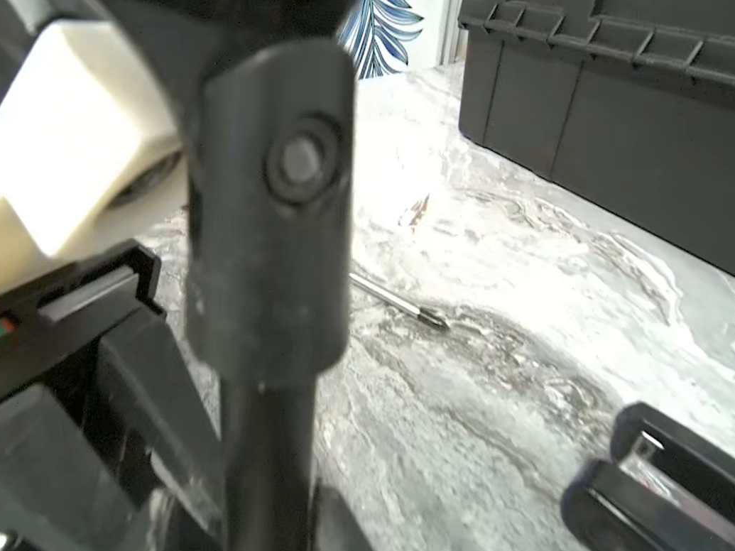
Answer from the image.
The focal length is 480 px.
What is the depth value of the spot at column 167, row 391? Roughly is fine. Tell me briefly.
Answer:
Around 11 cm.
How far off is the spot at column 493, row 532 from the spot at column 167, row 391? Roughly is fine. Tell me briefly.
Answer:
Best guess: 14 cm.
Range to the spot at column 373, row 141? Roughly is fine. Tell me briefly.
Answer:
Somewhere near 46 cm.
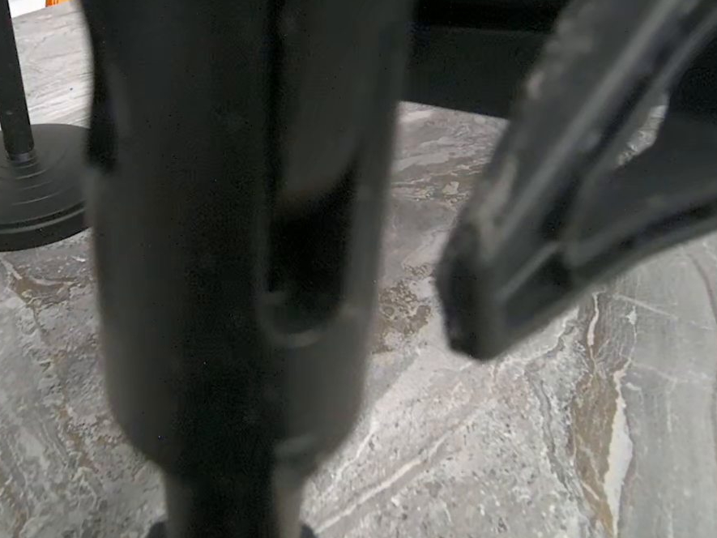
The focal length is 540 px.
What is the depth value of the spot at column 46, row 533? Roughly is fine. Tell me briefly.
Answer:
Around 16 cm.
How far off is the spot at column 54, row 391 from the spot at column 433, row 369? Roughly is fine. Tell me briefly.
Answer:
Best guess: 15 cm.
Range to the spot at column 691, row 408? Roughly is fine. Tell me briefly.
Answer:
Somewhere near 24 cm.
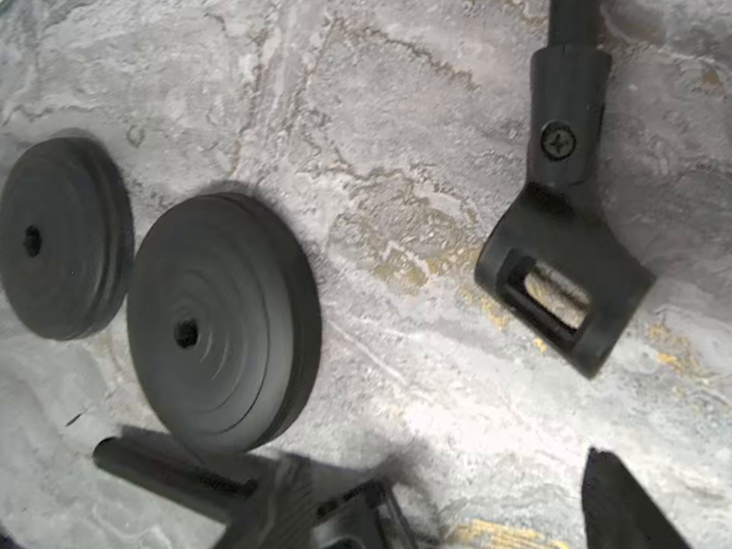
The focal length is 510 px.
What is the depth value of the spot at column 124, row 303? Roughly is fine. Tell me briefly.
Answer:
Around 32 cm.
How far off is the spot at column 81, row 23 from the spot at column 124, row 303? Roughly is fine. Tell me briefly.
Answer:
Best guess: 16 cm.
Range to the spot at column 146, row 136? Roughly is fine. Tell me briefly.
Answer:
Somewhere near 30 cm.
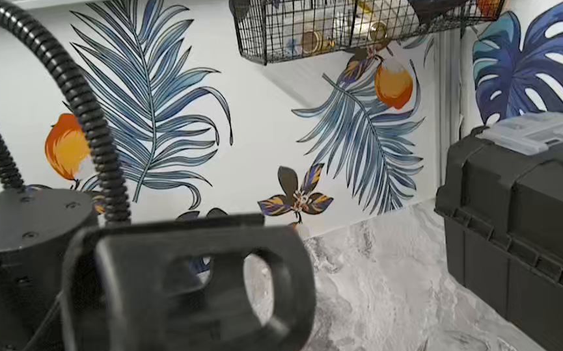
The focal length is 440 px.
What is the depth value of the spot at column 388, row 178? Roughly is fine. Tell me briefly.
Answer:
Around 82 cm.
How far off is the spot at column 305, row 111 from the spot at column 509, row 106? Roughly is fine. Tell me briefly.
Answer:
Best guess: 33 cm.
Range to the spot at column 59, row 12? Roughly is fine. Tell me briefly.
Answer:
Somewhere near 59 cm.
